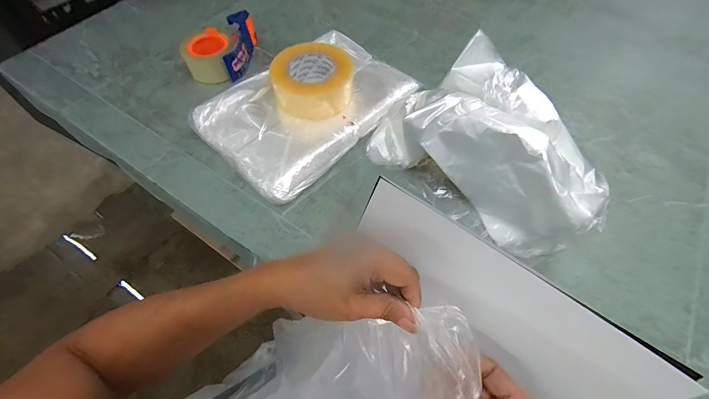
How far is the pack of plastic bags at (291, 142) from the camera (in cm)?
53.7
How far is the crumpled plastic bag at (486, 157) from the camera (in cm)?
44.4
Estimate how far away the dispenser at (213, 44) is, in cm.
61.7
